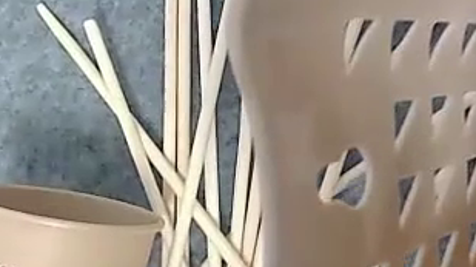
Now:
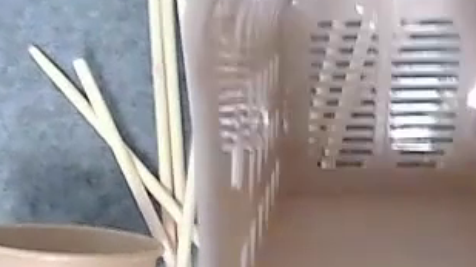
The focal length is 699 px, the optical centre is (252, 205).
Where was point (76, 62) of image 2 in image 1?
[86, 23]
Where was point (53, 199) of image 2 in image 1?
[51, 162]
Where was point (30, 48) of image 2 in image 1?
[37, 4]
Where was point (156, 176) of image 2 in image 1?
[160, 148]
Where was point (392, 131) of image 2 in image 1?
moved
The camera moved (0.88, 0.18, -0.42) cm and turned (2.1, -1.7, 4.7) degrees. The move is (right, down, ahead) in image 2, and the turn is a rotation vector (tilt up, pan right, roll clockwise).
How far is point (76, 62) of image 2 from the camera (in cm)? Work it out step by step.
Same point in image 1: (86, 23)
Lens distortion: small
With the camera's turn undone = (86, 23) rotated by (-2.1, 1.7, -4.7) degrees = (96, 64)
Parallax in x = 96 - 76 = 20 px
Pixels from centre = 96 - 252 = -156 px
Depth = (focal length · move right - pixels from centre · move ahead) / parallax = (699 · 0.88 - (-156) · (-0.42)) / 20 = (615.12 - 65.52) / 20 = 549.6 / 20 = 27.5 cm
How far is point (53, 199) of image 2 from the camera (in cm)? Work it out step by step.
Same point in image 1: (51, 162)
Lens distortion: small
With the camera's turn undone = (51, 162) rotated by (-2.1, 1.7, -4.7) degrees = (72, 203)
Parallax in x = 72 - 53 = 19 px
Pixels from centre = 72 - 252 = -180 px
Depth = (focal length · move right - pixels from centre · move ahead) / parallax = (699 · 0.88 - (-180) · (-0.42)) / 19 = (615.12 - 75.6) / 19 = 539.52 / 19 = 28.4 cm
